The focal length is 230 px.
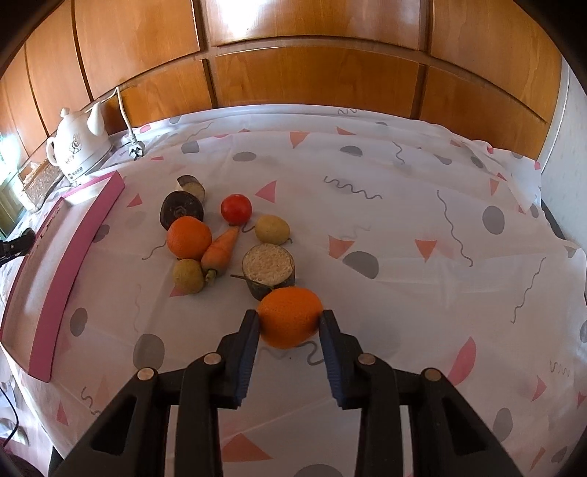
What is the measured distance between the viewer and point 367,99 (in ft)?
1.016

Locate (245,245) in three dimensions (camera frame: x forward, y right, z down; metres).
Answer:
(0.191, -0.037, -0.009)

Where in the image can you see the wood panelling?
[256,22]

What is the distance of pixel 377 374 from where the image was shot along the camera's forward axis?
67 millimetres

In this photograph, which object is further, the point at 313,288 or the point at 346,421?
the point at 313,288

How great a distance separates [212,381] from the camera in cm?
6.7

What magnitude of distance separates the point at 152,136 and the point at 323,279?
0.475 m

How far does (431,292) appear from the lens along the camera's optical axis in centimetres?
15.0

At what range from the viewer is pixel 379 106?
31.6 cm

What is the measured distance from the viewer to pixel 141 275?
0.174 metres

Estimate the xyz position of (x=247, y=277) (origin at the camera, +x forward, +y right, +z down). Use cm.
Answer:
(14.4, -2.7, 1.4)

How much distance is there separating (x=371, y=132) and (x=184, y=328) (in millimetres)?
360

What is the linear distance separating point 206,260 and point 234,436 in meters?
0.124

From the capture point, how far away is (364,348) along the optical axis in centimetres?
13.2

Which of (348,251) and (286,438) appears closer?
(286,438)

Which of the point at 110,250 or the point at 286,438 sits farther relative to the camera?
the point at 110,250

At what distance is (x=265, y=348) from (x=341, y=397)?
83mm

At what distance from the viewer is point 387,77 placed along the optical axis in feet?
0.873
